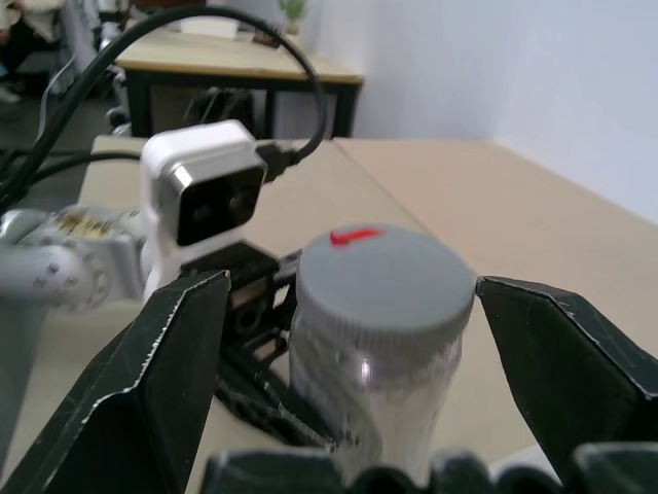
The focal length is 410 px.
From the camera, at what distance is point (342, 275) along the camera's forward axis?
0.341 ft

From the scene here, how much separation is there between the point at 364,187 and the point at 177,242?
1.457 feet

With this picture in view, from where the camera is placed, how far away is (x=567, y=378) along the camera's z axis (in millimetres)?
70

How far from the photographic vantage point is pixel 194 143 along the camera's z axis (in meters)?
0.160

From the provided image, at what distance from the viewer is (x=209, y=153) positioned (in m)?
0.161

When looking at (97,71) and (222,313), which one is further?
(97,71)

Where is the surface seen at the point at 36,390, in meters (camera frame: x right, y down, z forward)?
(-0.187, 0.093, 0.258)

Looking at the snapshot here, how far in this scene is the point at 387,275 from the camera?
105mm

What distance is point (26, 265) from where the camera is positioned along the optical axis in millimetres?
228

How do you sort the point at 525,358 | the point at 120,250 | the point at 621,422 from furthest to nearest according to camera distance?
1. the point at 120,250
2. the point at 525,358
3. the point at 621,422

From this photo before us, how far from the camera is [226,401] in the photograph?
17.0 cm

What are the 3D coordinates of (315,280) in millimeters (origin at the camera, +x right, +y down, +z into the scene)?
(-3, 8, 102)

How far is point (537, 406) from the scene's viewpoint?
0.078 m

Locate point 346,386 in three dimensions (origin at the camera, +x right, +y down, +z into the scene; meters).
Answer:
(0.006, 0.036, 0.105)

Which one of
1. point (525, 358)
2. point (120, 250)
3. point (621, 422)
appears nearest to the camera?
point (621, 422)

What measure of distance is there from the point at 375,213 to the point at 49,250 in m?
0.371

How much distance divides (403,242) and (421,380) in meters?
0.038

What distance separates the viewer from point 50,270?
22.9 centimetres

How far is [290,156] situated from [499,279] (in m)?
0.137

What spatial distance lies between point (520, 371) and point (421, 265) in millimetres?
36

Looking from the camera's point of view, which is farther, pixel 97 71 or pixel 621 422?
pixel 97 71

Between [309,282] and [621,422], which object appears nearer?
[621,422]

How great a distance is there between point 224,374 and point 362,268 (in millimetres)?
89
